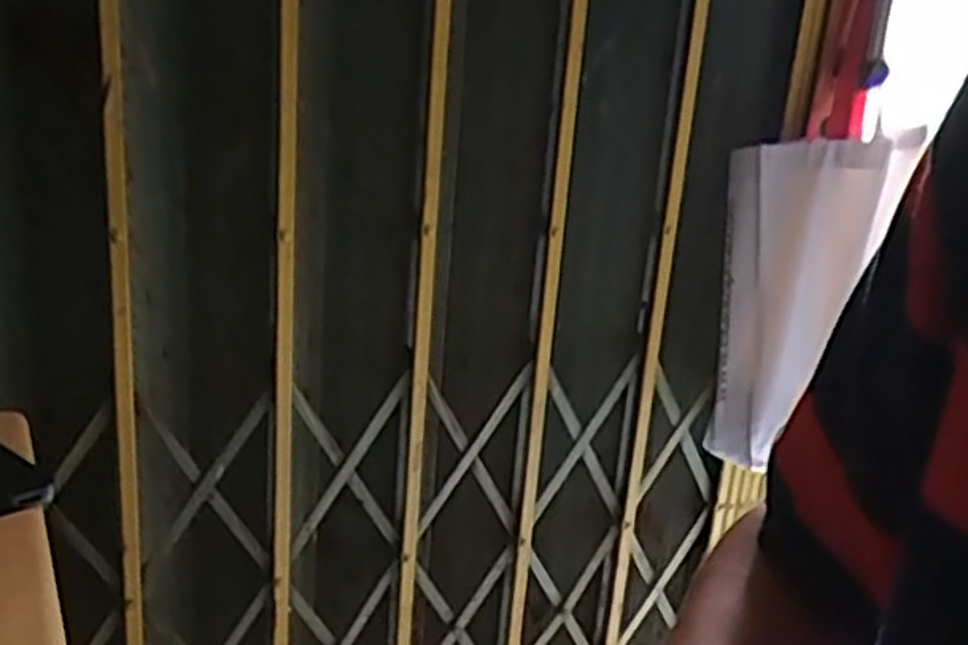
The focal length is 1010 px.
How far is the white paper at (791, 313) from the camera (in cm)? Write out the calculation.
Edges: (912, 126), (751, 471)
Real span ≈ 45.1 cm
Span in pixels = √((912 - 751)² + (471 - 126)²) = 381 px
Depth = focal length × real span / span in pixels = 1010 × 45.1 / 381 = 119.6 cm
